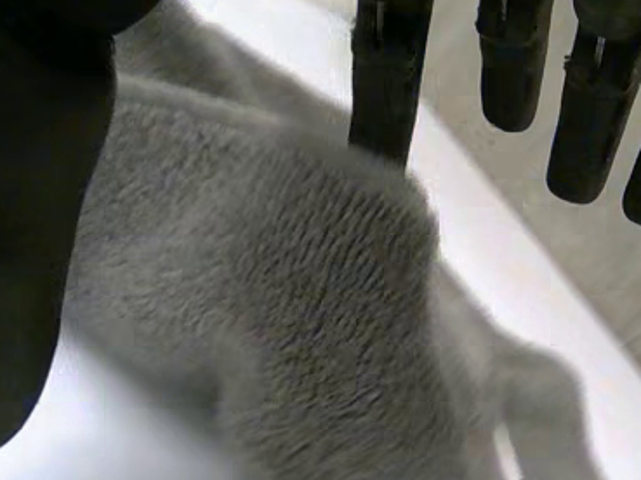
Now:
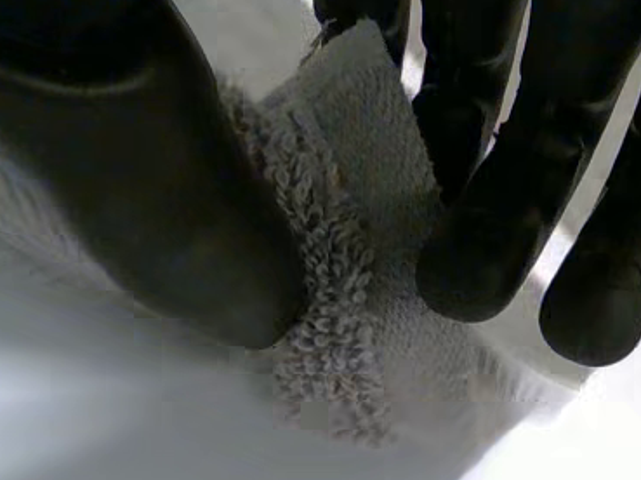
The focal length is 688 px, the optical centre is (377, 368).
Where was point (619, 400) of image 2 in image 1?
out of view
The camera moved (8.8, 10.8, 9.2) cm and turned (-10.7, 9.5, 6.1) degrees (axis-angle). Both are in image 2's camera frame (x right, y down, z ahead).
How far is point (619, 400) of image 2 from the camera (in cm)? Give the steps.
In image 1: out of view, so can't triangulate
Depth: about 43.5 cm
